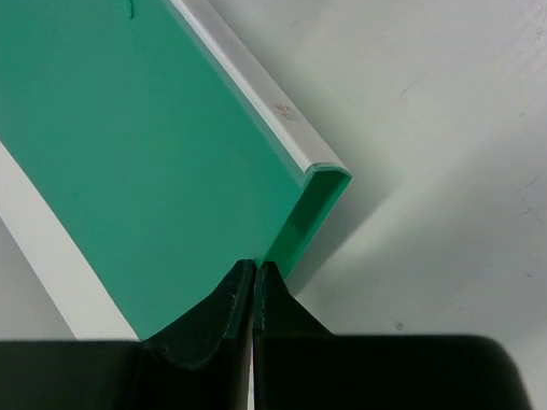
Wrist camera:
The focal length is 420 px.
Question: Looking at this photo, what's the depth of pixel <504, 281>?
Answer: It's 0.153 m away.

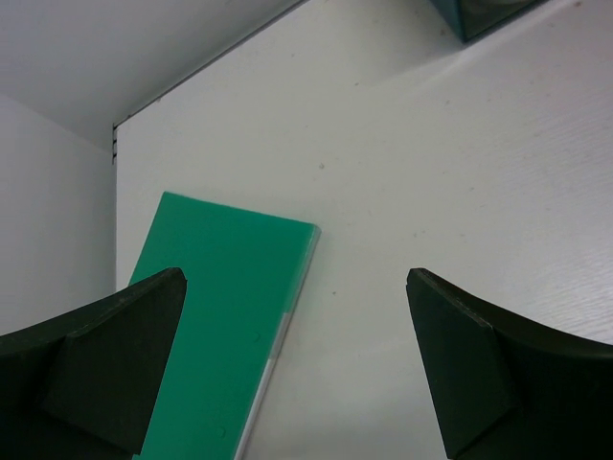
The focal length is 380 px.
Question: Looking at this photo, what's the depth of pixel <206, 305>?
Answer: It's 0.374 m away.

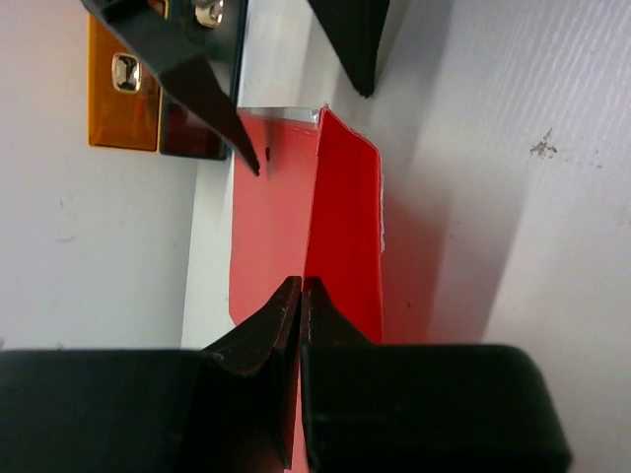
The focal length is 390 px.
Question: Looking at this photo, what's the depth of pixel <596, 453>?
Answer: It's 0.124 m away.

